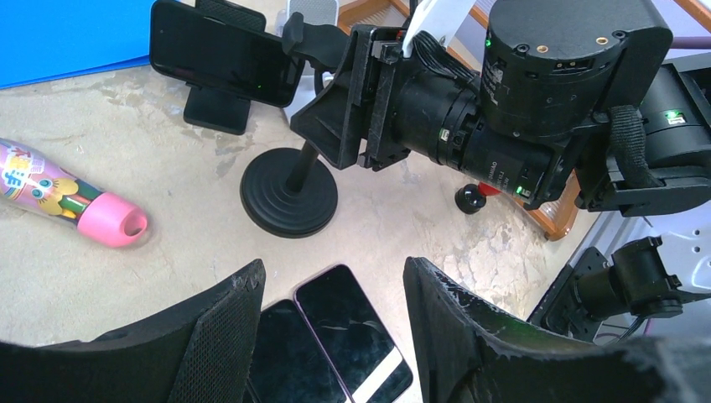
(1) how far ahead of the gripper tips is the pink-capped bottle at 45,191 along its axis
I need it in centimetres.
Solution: It's 12 cm.
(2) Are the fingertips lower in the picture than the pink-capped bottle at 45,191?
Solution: Yes.
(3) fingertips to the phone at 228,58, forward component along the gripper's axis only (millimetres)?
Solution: 280 mm ahead.
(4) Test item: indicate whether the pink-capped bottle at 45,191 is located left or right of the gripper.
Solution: Left for the pink-capped bottle at 45,191.
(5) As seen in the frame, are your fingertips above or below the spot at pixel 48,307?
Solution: The fingertips appear above the spot at pixel 48,307 in the frame.
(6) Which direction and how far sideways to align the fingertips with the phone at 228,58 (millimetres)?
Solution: Something like 129 mm left.
